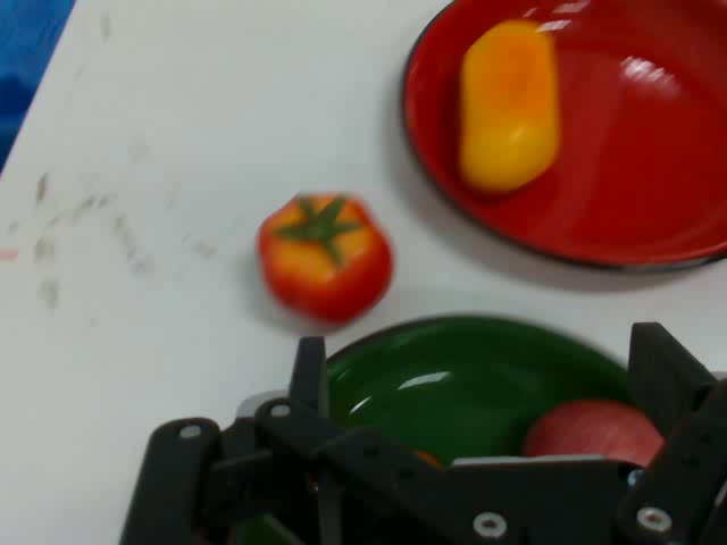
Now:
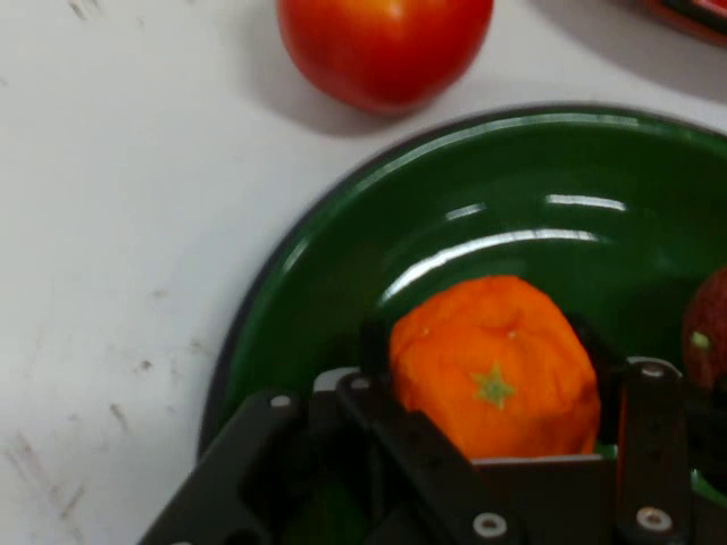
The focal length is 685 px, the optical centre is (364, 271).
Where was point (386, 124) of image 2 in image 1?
[339, 326]
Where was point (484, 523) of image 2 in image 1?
on the gripper
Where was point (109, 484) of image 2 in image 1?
out of view
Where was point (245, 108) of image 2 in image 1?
[246, 322]
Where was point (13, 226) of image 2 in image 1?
[100, 419]
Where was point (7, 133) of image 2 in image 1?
[93, 355]
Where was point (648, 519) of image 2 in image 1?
on the gripper
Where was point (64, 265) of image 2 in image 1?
[133, 443]
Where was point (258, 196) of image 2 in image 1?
[256, 384]
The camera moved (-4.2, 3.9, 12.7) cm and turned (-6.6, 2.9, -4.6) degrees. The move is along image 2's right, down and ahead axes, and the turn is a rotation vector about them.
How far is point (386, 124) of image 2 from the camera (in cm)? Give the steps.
Same point in image 1: (339, 326)
Lens distortion: small
Corrected for the turn = (339, 326) rotated by (6.6, -2.9, 4.6) degrees = (303, 244)
Shift in y = 244 − 124 = 120 px
Pixels from centre = 244 − 271 = -27 px
Depth = (focal length × move down − pixels from centre × move ahead) ÷ shift = (685 × 3.9 − (-27) × 12.7) ÷ 120 = (2671.5 − (-342.9)) ÷ 120 = 3014.4 ÷ 120 = 25.1 cm
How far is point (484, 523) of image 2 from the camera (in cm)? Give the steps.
Same point in image 1: it moves with the camera, so can't triangulate
Depth ≈ 9.4 cm
